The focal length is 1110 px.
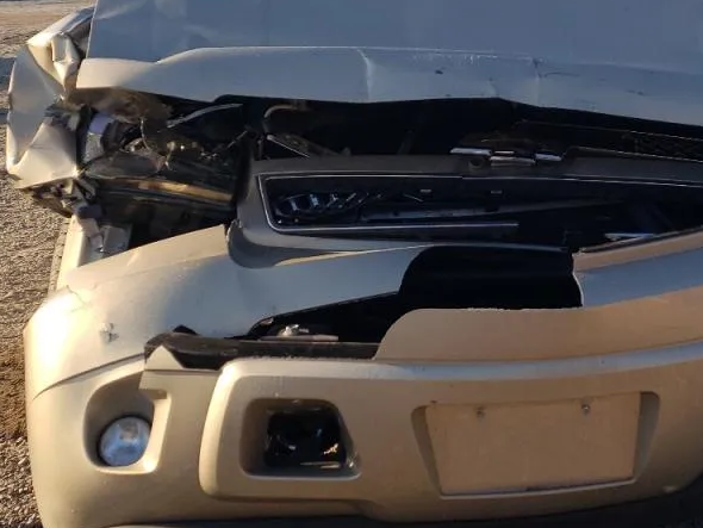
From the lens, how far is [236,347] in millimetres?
2038

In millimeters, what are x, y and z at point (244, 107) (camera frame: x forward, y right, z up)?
(2605, -248, 365)

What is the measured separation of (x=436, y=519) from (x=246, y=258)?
0.61m

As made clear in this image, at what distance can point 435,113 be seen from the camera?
99.5 inches

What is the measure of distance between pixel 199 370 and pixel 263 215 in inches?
16.2

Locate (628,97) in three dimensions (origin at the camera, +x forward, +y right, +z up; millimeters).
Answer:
(2285, 582, 349)

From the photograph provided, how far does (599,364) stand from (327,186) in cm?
72

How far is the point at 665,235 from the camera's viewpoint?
7.07ft

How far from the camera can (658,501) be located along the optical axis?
217 centimetres

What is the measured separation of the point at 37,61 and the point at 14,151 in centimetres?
23

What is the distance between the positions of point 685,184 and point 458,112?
0.54 m

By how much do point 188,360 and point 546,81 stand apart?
35.9 inches

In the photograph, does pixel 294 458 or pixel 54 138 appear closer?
pixel 294 458

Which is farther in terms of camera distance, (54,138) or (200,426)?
(54,138)

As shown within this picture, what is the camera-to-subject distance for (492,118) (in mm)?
2556

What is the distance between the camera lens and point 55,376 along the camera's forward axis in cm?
213

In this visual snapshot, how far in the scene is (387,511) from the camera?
6.88ft

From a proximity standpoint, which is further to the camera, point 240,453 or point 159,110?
point 159,110

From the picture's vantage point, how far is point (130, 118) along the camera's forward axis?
102 inches

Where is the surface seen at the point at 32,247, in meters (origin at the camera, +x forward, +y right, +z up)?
(5.60, -1.55, 0.09)

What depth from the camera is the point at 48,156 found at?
2.53m
